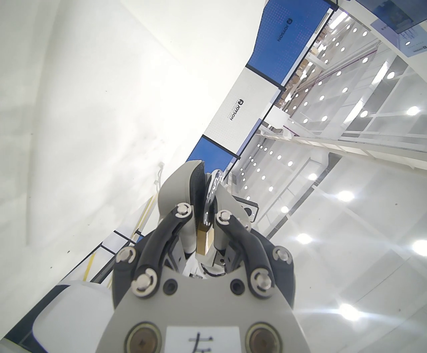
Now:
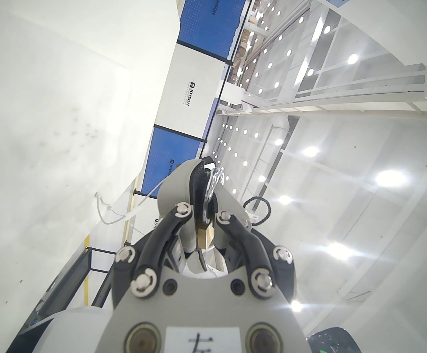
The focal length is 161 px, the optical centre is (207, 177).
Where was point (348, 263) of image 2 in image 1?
[355, 327]
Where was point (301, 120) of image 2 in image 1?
[342, 160]
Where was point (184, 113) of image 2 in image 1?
[225, 126]
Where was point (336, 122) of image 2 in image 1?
[381, 172]
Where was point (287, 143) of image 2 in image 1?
[321, 180]
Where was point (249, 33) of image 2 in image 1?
[307, 63]
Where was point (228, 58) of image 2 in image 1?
[282, 84]
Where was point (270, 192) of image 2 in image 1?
[290, 225]
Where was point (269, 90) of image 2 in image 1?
[315, 122]
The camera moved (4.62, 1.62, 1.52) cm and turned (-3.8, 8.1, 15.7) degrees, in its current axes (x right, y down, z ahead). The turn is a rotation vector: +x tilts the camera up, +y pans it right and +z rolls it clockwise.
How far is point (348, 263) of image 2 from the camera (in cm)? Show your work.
Match in image 1: (355, 327)
Lens distortion: too large to triangulate
Estimated depth ~ 347.1 cm
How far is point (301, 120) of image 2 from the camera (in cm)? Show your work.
Match in image 1: (342, 160)
Lens distortion: too large to triangulate
Estimated depth ~ 507.3 cm
